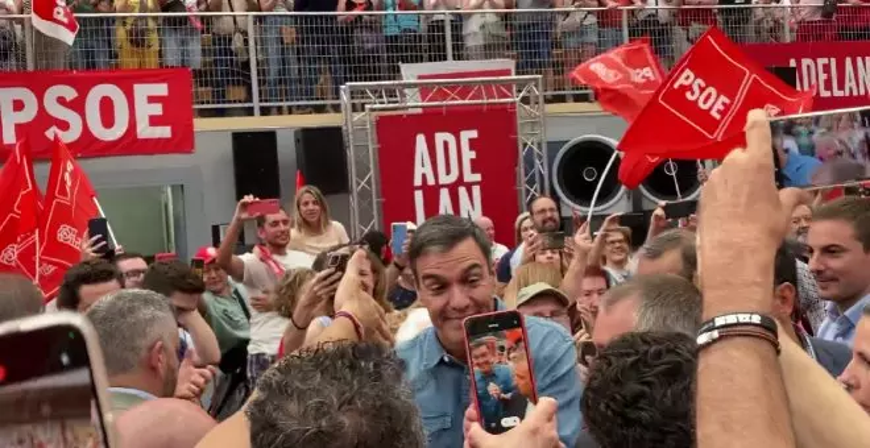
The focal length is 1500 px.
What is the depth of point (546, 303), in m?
5.861
